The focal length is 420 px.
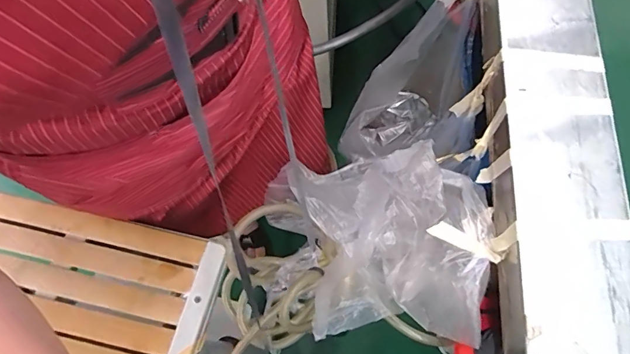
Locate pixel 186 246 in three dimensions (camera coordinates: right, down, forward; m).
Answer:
(-0.150, 0.083, 0.507)

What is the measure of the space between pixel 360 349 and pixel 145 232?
1.984ft

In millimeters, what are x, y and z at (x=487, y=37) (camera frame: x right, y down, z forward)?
(168, -135, 399)

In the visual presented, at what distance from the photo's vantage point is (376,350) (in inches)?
36.13

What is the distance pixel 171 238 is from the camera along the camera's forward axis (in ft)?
1.682

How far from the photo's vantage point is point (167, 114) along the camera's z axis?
350 mm

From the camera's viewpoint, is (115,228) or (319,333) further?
(115,228)

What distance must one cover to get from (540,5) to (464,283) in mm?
262

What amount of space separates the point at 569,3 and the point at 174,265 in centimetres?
49.0

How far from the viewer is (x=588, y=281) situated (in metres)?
0.276

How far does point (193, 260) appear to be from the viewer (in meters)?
0.499

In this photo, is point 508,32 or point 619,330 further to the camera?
point 508,32

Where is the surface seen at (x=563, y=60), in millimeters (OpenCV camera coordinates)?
(217, -102, 353)

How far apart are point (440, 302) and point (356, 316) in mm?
80

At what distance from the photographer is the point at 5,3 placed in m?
0.157

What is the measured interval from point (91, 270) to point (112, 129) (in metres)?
0.251

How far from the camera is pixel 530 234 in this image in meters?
0.293

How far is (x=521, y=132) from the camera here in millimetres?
326

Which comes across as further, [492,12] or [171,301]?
[171,301]

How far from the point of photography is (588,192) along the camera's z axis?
304 mm

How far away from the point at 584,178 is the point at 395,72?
0.345 meters

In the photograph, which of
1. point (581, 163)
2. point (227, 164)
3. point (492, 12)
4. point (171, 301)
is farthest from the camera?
point (227, 164)

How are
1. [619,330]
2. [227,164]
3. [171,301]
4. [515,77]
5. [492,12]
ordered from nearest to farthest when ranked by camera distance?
[619,330]
[515,77]
[492,12]
[171,301]
[227,164]
